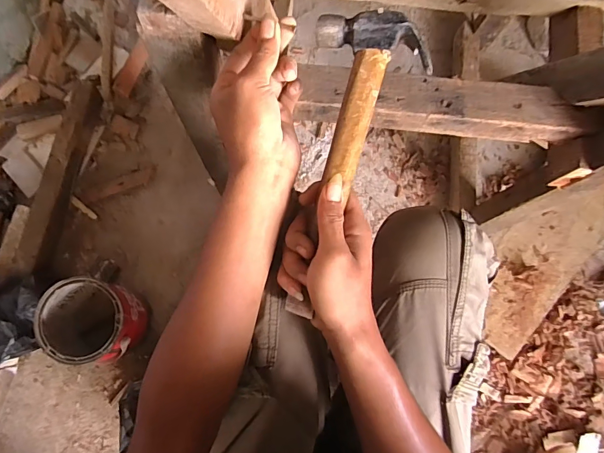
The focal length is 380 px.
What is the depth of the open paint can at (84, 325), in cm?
73.1
